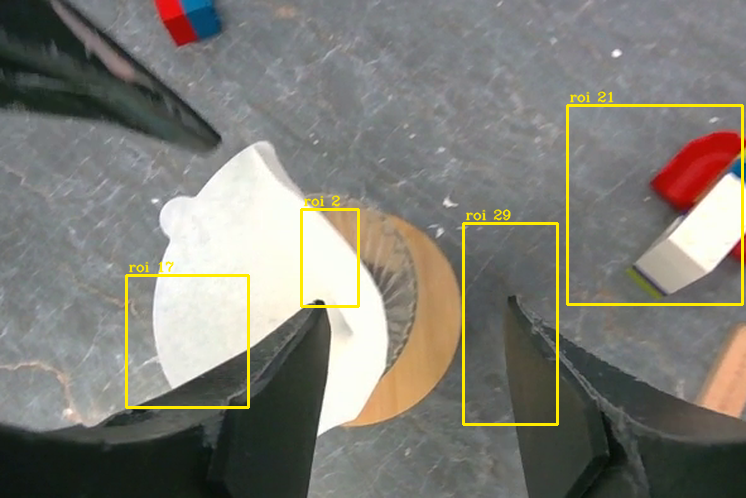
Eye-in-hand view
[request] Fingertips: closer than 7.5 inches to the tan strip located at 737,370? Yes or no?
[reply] no
